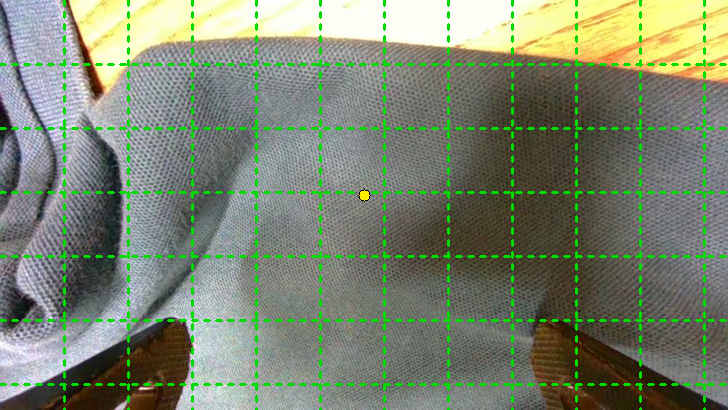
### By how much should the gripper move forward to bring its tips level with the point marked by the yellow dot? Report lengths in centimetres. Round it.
3 cm

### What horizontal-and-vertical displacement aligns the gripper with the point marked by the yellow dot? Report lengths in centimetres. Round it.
0 cm to the right, 3 cm up

